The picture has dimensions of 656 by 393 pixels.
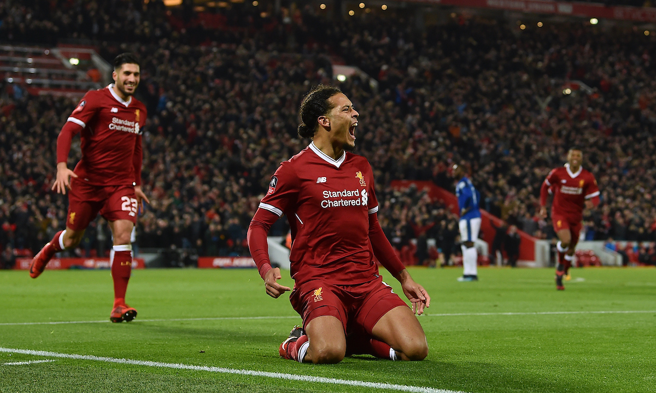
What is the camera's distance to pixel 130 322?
7996mm

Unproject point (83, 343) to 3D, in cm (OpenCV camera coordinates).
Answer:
(-178, 107, 609)

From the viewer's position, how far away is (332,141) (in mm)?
5629

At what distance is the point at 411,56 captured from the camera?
129ft

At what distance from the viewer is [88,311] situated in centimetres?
929

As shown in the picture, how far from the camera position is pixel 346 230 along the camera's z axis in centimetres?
551

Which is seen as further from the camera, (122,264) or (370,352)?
(122,264)

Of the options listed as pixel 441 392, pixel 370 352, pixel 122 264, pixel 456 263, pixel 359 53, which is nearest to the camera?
pixel 441 392

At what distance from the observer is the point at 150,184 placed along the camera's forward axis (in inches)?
1001

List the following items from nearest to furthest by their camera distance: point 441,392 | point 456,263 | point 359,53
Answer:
point 441,392 → point 456,263 → point 359,53

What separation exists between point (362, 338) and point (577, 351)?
1503 mm

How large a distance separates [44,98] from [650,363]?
25.0 m

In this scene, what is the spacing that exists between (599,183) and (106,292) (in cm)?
2437

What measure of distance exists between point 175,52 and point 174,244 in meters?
10.6

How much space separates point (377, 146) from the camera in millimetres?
31562

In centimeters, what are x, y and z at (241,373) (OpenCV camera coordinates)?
(-47, 95, 452)

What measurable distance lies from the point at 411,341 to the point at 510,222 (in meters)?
25.1

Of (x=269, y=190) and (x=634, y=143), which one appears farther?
(x=634, y=143)

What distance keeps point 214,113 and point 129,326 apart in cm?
2288

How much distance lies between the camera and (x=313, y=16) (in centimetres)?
3991

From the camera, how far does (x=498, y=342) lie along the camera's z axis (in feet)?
20.6

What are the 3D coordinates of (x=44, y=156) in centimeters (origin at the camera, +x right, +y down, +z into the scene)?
(-837, -119, 2469)
